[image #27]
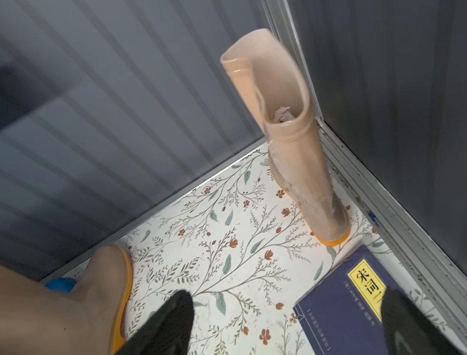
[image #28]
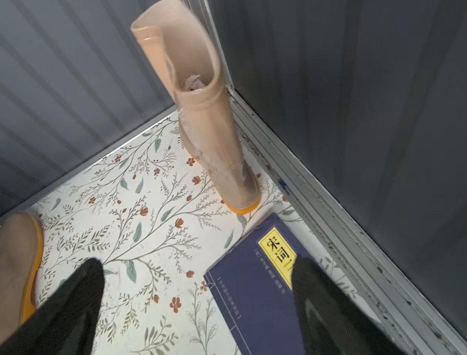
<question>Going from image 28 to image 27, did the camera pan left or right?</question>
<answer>Left.</answer>
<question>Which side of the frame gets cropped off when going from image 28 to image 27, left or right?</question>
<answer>Right.</answer>
